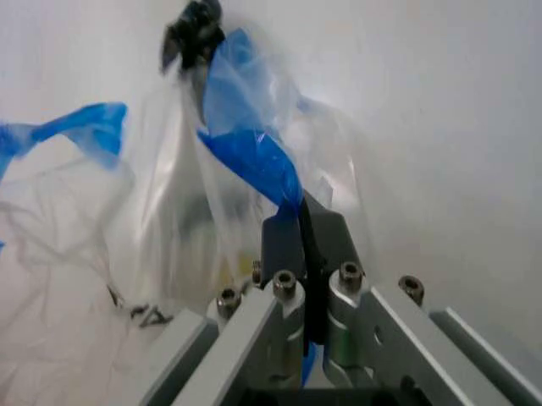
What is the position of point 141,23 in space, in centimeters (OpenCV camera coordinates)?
(-16.8, -18.2, 36.5)

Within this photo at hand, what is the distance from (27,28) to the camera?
1.335 feet

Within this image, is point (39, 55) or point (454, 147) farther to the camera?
point (39, 55)

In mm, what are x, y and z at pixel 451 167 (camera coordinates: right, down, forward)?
(217, -32, 321)

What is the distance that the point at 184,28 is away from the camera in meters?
0.30

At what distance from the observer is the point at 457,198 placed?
0.33m

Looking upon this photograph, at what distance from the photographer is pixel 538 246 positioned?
1.050 feet

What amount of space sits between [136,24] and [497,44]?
428 mm

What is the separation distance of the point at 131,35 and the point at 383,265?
413 millimetres

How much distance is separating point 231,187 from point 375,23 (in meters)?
0.23

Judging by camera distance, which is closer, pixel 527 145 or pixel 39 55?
pixel 527 145

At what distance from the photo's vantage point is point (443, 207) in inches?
13.14

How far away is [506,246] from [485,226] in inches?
1.22

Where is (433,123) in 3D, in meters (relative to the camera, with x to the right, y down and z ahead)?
(0.191, -0.070, 0.315)

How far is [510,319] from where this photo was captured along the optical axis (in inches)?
13.65

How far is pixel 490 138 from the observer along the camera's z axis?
1.001 feet

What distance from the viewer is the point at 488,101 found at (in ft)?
0.98

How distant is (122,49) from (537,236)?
555mm

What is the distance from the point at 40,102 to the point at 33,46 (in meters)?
0.06

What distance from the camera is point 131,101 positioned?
1.301ft
